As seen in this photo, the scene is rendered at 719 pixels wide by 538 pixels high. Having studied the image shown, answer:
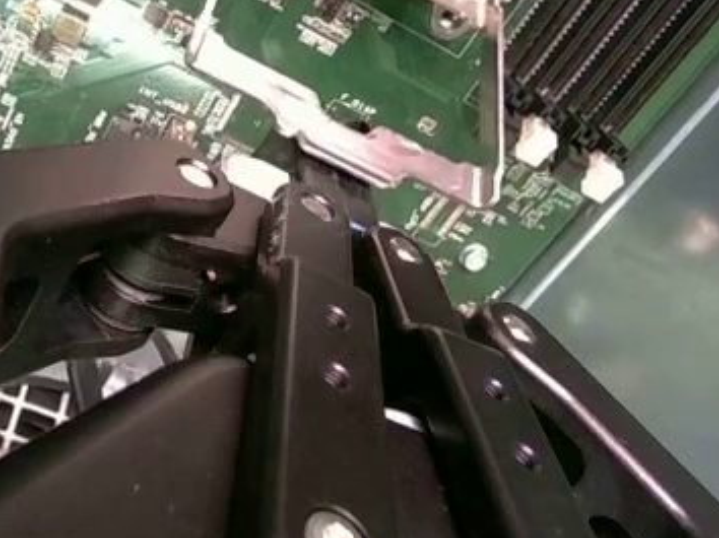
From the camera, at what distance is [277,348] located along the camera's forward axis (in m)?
0.09

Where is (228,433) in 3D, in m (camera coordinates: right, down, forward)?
(-0.013, 0.016, 0.080)

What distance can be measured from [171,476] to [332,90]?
0.456 feet

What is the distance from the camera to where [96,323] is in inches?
4.16

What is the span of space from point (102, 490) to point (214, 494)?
1.1 centimetres

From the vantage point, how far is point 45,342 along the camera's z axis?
99 millimetres

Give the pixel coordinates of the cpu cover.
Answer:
[356, 124]

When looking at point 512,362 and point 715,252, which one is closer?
point 512,362

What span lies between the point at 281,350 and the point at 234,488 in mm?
17

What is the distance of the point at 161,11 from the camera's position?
17.8 centimetres

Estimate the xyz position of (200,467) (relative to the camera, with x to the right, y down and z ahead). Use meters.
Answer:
(-0.015, 0.018, 0.074)

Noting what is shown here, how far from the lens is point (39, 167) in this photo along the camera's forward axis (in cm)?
9.4

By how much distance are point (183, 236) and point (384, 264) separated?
31 millimetres

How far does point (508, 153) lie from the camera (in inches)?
8.22

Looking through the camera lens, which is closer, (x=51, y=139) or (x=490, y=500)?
(x=490, y=500)

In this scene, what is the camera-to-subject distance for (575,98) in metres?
0.20

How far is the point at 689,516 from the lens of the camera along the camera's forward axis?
0.10 metres

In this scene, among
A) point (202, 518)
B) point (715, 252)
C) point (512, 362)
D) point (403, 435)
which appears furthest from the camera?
point (715, 252)
